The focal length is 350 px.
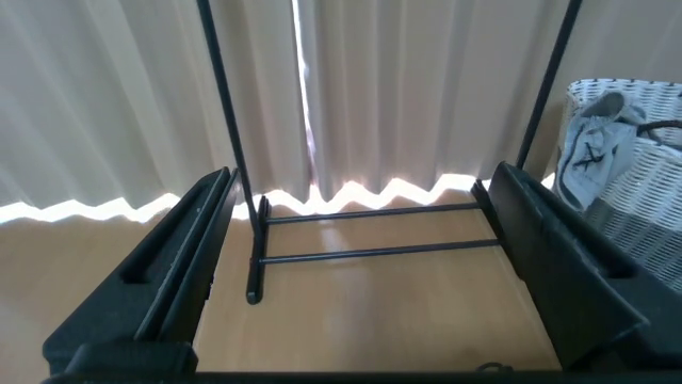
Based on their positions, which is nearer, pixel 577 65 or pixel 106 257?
pixel 577 65

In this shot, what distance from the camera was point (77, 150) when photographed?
1094 mm

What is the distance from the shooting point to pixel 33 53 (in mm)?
884

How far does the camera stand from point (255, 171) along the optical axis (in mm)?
1165

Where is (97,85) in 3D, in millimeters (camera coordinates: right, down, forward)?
(-654, -285, 964)

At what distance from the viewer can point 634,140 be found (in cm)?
63.4

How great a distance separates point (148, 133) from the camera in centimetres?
107.8

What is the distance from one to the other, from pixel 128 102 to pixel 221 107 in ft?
0.936

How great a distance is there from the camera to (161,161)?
115.0 centimetres

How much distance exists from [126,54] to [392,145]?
0.777 m

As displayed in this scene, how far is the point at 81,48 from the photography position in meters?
0.898

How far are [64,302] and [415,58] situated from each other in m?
1.197

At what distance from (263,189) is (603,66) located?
3.555ft

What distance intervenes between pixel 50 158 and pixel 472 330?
1.333 metres

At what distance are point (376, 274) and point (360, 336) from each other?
19.1 cm

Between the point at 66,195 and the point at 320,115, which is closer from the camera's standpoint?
the point at 320,115

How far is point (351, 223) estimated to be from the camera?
1.164 m

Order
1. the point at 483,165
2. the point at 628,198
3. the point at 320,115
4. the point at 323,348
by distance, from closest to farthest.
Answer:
the point at 628,198 < the point at 323,348 < the point at 320,115 < the point at 483,165

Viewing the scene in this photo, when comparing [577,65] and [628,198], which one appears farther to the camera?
[577,65]

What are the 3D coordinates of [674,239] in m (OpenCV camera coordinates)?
(0.645, 0.096, 0.660)

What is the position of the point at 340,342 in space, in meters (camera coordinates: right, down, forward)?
(0.012, 0.374, 0.855)

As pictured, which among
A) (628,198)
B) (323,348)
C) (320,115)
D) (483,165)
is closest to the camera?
(628,198)

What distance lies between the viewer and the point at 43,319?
3.162 ft
